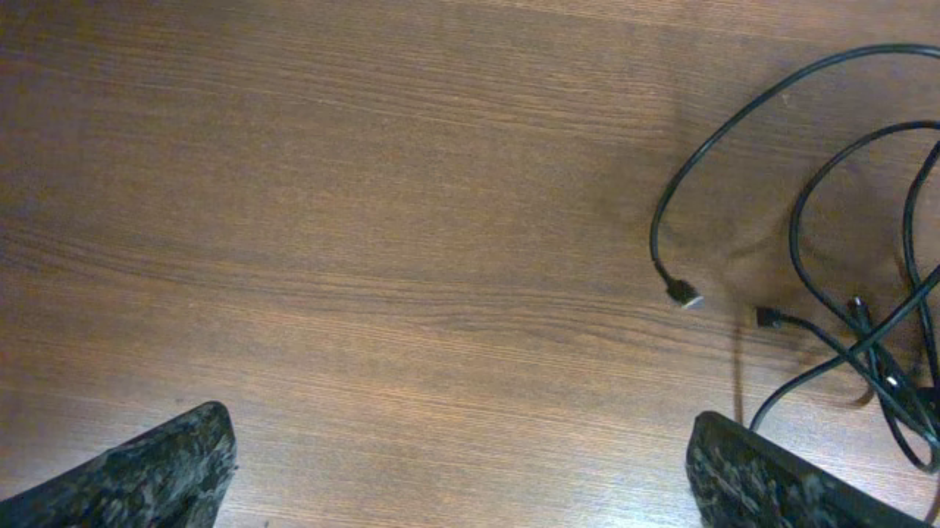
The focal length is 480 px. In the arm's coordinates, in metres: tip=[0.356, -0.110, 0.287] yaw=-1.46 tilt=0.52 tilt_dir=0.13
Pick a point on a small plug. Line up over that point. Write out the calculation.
Small plug: at (680, 291)
Going straight down, the gripper lands at: (474, 330)
Gap right in the image ≈ 0.168 m
Gap up in the image ≈ 0.034 m
Image right, in the arm's axes = (cos(yaw), sin(yaw)) = (cos(-1.46), sin(-1.46)) = (0.111, -0.994)
Image up, in the arm's axes = (-sin(yaw), cos(yaw)) = (0.994, 0.111)
Move = gap right * image right + gap up * image up = 0.168 * (0.111, -0.994) + 0.034 * (0.994, 0.111) = (0.052, -0.163) m
Goal = tip + move = (0.356, -0.110) + (0.052, -0.163) = (0.408, -0.273) m
Distance to move = sqrt(0.052^2 + (-0.163)^2) = 0.171 m
Already lined up (within 0.02 m)? 0.171 >= 0.02, so no
